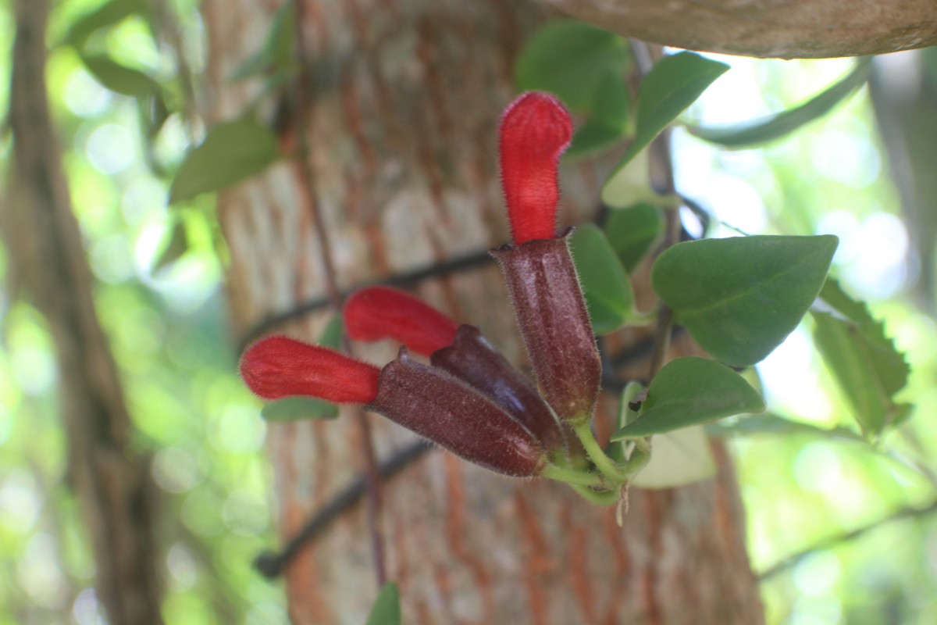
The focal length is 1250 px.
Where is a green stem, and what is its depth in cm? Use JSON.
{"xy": [598, 454], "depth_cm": 16.9}
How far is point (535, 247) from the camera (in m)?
0.177
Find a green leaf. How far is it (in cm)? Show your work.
Location: (743, 291)
Opposite edges: (666, 304), (825, 273)
Size in pixels = sqrt((825 - 666)^2 + (304 - 273)^2) = 162 px
Physical size: about 2.3 cm
Distance = focal length * physical size / size in pixels = 1250 * 2.3 / 162 = 17.7 cm
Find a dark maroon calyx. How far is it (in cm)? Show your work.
Location: (553, 324)
Opposite edges: (529, 242), (582, 419)
Size in pixels = sqrt((582 - 529)^2 + (419 - 242)^2) = 185 px
Physical size: about 2.6 cm
Distance = focal length * physical size / size in pixels = 1250 * 2.6 / 185 = 17.6 cm
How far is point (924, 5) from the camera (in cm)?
16.8
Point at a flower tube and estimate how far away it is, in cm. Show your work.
Location: (545, 258)
Opposite edges: (523, 94), (568, 421)
Size in pixels = sqrt((568 - 523)^2 + (421 - 94)^2) = 330 px
Physical size: about 4.6 cm
Distance = focal length * physical size / size in pixels = 1250 * 4.6 / 330 = 17.4 cm
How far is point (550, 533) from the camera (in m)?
0.252
